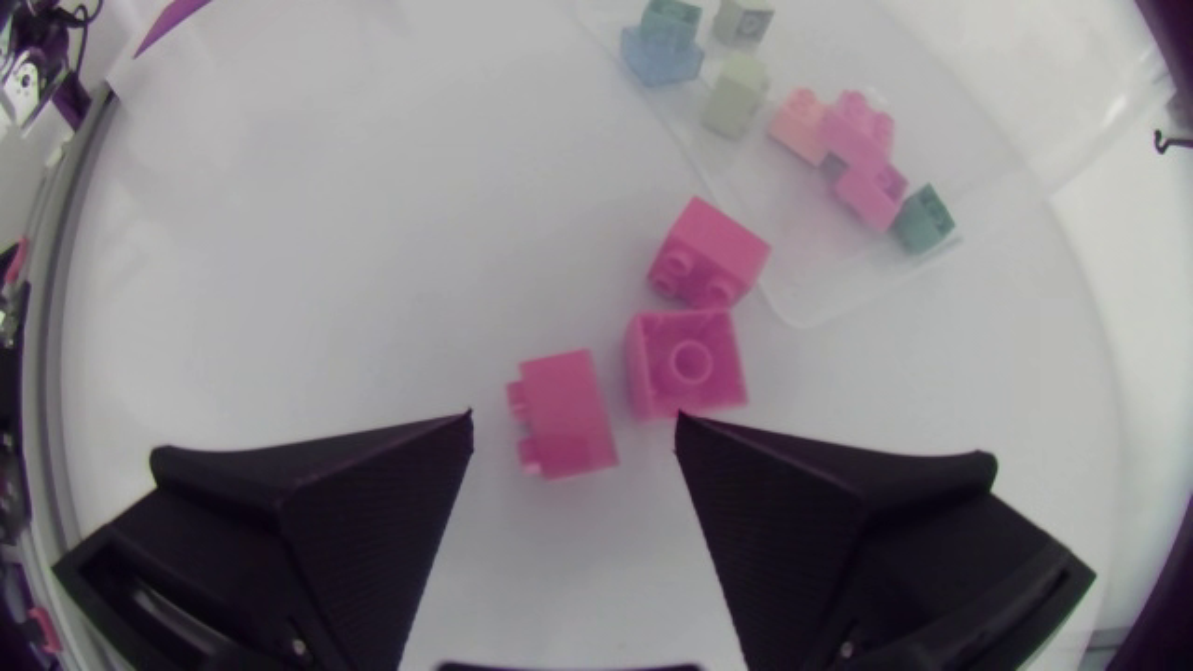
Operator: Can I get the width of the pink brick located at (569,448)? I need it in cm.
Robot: About 2.0 cm, judging by the image.
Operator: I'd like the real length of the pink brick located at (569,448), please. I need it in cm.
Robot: Around 3.0 cm, longest side.
